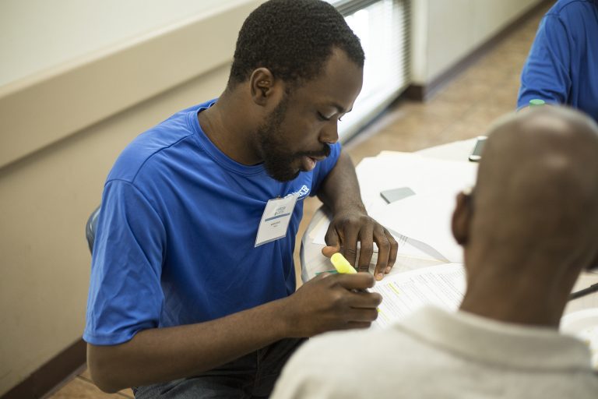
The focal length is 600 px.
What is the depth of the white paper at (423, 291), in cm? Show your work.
Opposite edges: (371, 327), (462, 265)
True span ≈ 23.5 cm
Span in pixels = √((462 - 371)² + (327 - 265)²) = 110 px
Depth = focal length × true span / span in pixels = 600 × 23.5 / 110 = 128.2 cm
